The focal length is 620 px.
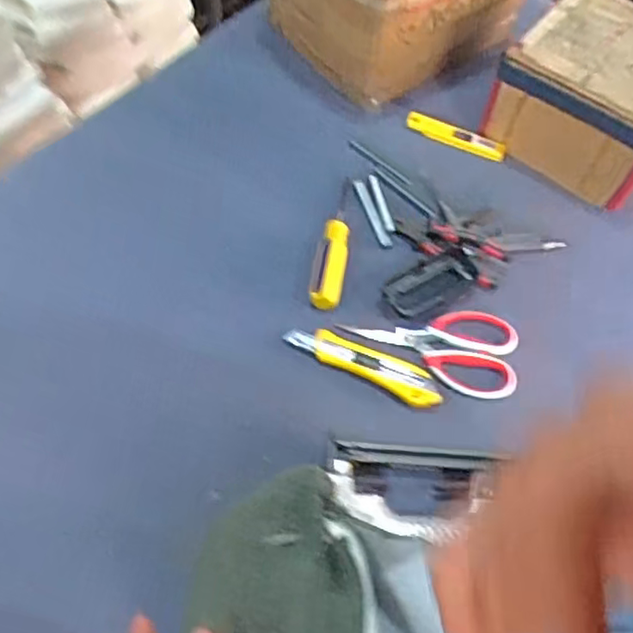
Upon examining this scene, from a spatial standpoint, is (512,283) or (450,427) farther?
(512,283)

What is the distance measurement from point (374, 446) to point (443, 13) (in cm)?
55.4

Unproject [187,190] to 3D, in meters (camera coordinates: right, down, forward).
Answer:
(-0.184, -0.180, 0.882)

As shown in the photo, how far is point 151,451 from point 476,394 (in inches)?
13.29

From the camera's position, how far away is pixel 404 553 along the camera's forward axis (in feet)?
1.28

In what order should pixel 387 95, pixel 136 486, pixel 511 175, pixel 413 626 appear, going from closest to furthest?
pixel 413 626 < pixel 136 486 < pixel 511 175 < pixel 387 95

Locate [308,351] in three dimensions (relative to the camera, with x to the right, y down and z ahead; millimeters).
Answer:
(-9, 37, 651)

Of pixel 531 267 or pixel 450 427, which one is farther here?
pixel 531 267

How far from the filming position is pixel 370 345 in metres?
0.66

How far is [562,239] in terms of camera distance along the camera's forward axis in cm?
75.1

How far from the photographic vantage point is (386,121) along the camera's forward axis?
85.2 centimetres

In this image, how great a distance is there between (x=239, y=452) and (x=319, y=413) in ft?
0.30

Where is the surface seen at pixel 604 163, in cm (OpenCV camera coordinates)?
(34.9, -18.5, 74.6)

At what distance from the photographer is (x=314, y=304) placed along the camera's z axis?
68.0 cm

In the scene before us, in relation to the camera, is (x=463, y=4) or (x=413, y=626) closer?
(x=413, y=626)

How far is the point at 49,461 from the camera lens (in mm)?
605

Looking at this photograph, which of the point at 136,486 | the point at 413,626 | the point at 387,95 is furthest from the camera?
the point at 387,95

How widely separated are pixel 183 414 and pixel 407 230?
337 mm

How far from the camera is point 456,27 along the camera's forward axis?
82.0 centimetres

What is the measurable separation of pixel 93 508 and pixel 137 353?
164 millimetres

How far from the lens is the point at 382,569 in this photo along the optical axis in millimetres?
389

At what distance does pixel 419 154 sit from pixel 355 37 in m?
0.17

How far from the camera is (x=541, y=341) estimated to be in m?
0.74
